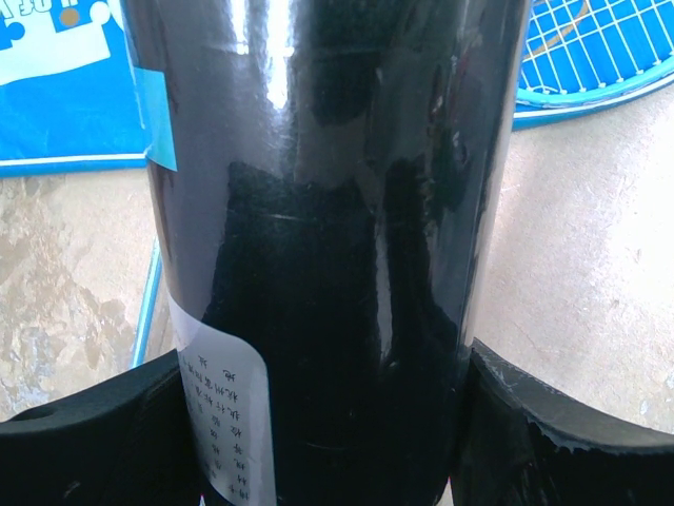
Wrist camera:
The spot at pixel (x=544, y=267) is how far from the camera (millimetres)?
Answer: 245mm
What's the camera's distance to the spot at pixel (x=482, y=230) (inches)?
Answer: 3.3in
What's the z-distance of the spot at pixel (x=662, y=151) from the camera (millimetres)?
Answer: 232mm
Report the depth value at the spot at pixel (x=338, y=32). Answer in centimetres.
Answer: 6.0cm
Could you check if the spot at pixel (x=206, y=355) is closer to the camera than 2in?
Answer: no
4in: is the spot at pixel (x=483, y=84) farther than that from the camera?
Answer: no
